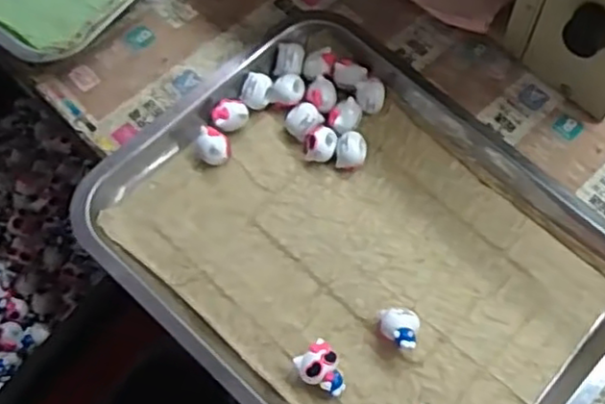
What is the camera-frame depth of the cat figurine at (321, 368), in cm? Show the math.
Edges: (306, 349), (339, 396)
Real size parallel to the image plane ≈ 3.7 cm
Size in the image = √((339 − 306)² + (396 − 349)²) = 57 px
Focal length ≈ 660 px
Depth = focal length × real size / size in the image = 660 × 3.7 / 57 = 42.8 cm
